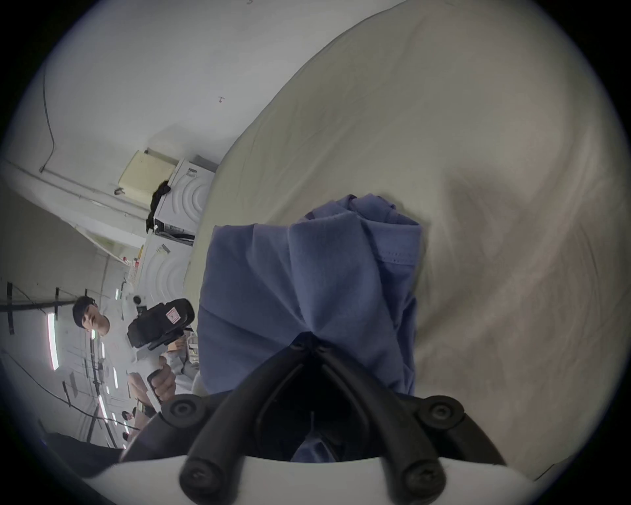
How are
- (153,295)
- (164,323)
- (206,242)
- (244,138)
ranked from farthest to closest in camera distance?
1. (153,295)
2. (244,138)
3. (206,242)
4. (164,323)

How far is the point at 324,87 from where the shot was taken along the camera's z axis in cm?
24.9

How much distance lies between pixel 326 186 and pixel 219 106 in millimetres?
1279

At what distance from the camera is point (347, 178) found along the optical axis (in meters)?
0.146

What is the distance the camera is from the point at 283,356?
0.077 meters

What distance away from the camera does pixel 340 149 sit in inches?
6.39

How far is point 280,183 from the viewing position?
24.0 cm

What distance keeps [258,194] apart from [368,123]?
20.9cm

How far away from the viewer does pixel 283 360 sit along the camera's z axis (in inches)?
2.92

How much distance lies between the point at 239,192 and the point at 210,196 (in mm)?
789

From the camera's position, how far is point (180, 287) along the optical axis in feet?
3.325

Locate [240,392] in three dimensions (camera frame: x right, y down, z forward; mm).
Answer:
(-28, 51, 52)

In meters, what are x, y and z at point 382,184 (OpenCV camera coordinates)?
(0.047, -0.048, 0.120)

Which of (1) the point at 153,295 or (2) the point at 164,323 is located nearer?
(2) the point at 164,323

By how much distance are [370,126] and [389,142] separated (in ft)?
0.120

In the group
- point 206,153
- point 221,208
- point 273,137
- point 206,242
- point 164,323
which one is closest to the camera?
point 164,323

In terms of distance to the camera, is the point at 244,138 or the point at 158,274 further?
the point at 158,274

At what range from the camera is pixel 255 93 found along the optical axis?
31.10 inches

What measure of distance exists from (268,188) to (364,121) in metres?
0.168

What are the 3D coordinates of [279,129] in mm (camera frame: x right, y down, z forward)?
(-78, -267, 342)

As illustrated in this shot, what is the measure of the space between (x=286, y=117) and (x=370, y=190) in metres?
0.348

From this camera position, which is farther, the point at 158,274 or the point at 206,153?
the point at 206,153

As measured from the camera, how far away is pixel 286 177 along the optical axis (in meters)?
0.231
